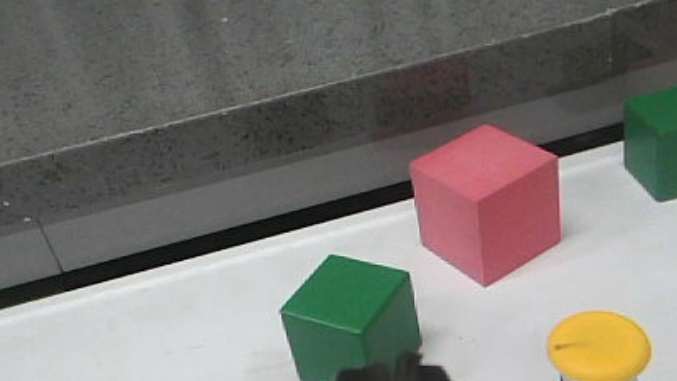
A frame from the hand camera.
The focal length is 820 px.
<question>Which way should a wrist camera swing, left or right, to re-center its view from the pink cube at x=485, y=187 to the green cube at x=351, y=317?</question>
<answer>left</answer>
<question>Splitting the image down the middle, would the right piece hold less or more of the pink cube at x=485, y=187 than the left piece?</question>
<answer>more</answer>
